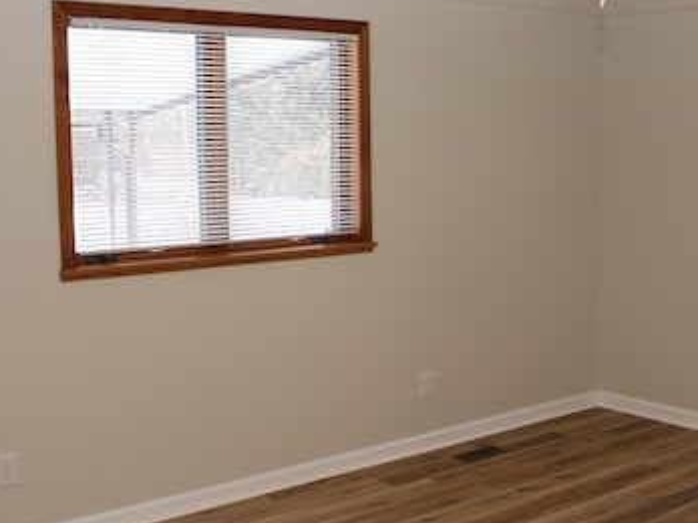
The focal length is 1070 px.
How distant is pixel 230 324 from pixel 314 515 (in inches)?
35.2

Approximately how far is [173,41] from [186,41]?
56mm

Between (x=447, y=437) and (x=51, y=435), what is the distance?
6.80ft

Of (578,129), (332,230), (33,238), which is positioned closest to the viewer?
(33,238)

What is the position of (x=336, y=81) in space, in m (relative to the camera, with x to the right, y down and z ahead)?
(-0.05, -0.83, 4.99)

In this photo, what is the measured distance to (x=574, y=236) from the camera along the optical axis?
19.6 feet

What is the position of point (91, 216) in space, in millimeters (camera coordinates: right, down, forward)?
(-1009, -177, 4328)

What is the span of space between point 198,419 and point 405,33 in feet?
6.73

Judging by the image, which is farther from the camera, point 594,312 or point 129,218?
point 594,312

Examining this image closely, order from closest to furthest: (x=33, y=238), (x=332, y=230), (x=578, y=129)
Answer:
(x=33, y=238), (x=332, y=230), (x=578, y=129)

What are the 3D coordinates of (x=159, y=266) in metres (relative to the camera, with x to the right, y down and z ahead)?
(-0.76, 0.02, 4.44)

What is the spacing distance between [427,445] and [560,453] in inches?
26.4

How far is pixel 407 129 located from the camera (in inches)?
205

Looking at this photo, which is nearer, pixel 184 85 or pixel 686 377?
pixel 184 85

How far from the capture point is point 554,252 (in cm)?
589

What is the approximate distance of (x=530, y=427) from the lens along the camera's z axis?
577cm

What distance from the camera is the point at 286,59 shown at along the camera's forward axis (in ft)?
15.8

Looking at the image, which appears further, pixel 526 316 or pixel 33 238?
pixel 526 316

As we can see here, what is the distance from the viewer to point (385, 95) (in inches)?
201

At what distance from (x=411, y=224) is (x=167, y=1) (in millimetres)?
1595

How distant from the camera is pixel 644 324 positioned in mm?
5922

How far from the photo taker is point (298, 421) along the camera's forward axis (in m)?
4.94

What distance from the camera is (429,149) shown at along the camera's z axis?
5286mm
